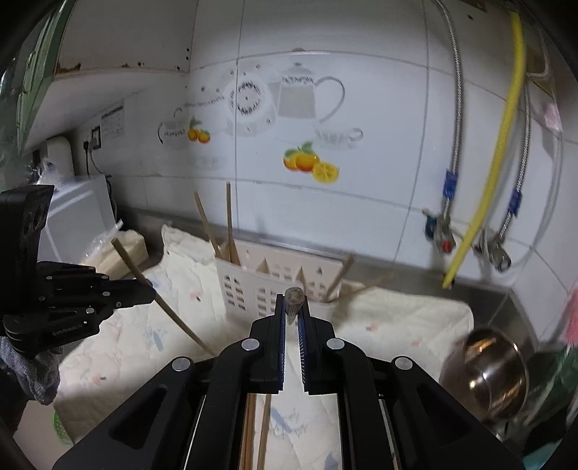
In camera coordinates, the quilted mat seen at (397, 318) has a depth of 387 millimetres.
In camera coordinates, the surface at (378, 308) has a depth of 398 millimetres.
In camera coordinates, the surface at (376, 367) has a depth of 68 millimetres.
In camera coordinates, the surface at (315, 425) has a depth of 233 millimetres.
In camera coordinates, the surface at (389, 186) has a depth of 335 millimetres.
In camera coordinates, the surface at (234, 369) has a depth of 63 millimetres.
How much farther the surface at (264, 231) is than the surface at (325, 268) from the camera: 123 millimetres.
